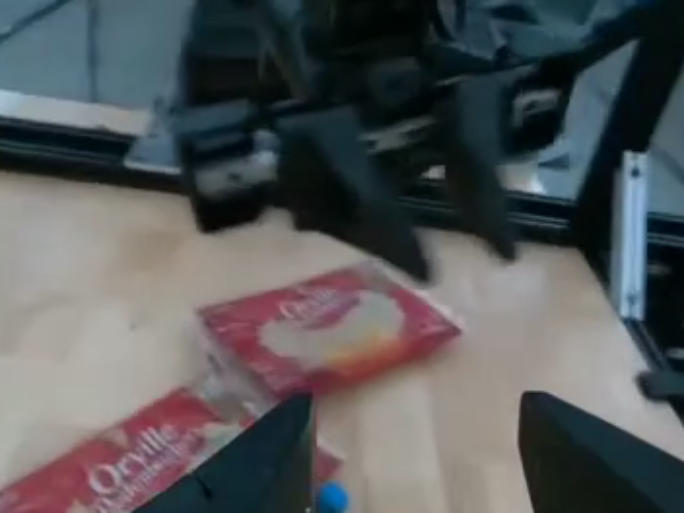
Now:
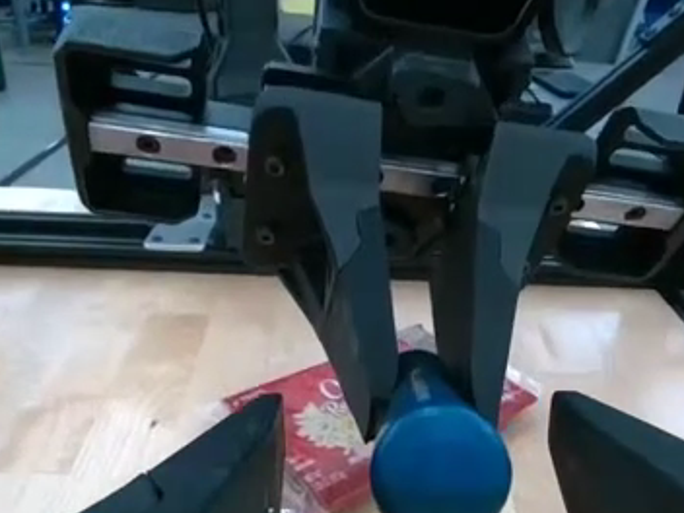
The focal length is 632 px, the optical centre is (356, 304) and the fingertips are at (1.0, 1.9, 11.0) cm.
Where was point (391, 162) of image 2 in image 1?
[375, 132]
